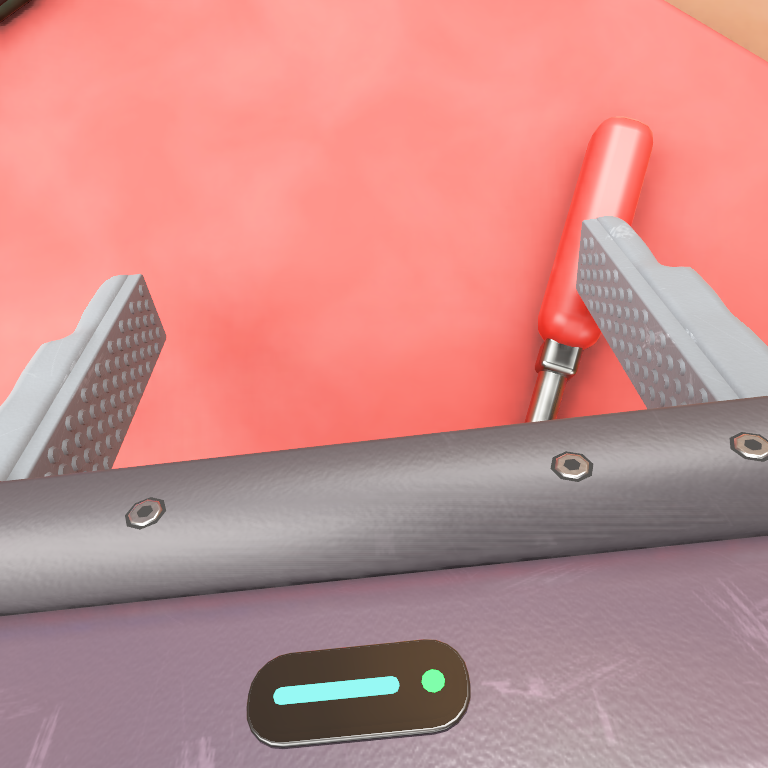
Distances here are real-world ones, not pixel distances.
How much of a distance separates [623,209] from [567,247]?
0.019 metres

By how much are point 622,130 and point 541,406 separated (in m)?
0.083

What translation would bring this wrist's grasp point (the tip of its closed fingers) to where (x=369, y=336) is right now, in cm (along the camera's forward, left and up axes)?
(2.9, -0.1, -1.2)

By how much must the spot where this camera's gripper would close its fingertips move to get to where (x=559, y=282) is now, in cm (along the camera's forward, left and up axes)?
(1.2, -5.4, 0.1)

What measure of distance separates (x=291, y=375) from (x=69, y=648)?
0.436ft

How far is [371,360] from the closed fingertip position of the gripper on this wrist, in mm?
34

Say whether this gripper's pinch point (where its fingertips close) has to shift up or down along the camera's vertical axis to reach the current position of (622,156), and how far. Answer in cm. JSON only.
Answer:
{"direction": "up", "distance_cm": 3.8}

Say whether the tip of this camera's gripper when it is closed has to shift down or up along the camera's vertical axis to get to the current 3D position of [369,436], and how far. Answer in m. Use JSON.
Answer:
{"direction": "down", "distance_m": 0.043}

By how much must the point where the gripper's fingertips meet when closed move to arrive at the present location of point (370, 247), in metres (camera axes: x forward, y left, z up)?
(0.034, -0.001, 0.016)

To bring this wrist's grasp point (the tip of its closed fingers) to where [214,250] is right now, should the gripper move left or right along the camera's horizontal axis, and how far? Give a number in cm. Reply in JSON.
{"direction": "left", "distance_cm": 4.9}

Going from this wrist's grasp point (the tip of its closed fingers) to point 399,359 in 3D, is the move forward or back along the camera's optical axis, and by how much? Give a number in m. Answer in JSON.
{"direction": "forward", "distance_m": 0.027}

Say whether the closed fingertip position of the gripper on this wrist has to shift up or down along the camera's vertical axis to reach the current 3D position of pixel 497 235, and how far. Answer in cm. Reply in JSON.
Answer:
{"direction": "up", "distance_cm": 1.9}

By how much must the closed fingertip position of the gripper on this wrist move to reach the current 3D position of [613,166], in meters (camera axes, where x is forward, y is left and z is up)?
(0.015, -0.070, 0.035)

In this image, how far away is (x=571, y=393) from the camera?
0.183 m

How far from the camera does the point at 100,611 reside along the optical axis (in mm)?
63

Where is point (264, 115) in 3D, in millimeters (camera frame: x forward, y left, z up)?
(206, 40, 90)

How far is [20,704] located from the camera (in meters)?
0.056

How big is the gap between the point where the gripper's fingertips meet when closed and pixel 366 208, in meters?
0.047

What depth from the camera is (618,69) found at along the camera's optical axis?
0.662 ft

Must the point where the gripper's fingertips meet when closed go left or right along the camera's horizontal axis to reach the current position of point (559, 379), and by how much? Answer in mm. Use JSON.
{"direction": "right", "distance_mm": 55}
